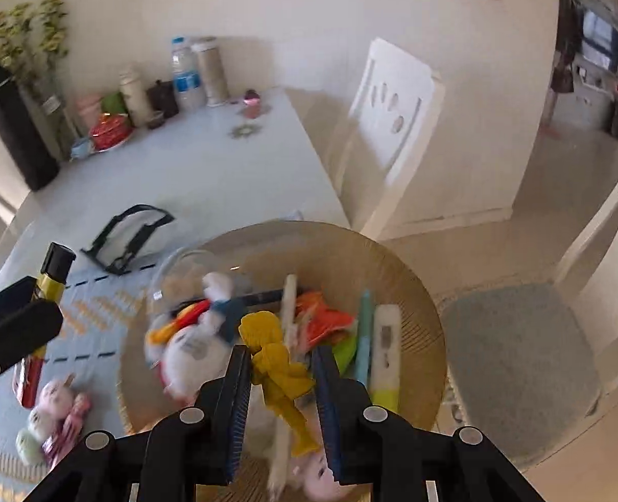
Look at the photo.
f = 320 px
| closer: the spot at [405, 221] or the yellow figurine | the yellow figurine |
